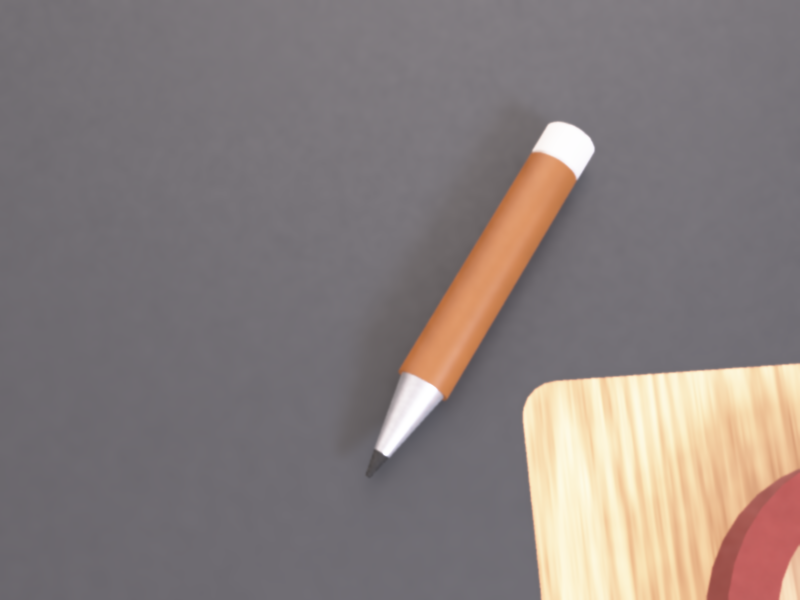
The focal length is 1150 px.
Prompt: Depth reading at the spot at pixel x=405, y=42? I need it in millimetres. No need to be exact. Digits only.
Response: 398

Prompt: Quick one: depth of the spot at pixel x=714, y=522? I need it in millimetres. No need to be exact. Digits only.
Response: 353

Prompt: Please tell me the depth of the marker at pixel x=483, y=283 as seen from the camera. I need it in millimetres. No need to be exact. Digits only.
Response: 356

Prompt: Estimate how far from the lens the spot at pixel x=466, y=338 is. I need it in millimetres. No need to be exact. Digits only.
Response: 353

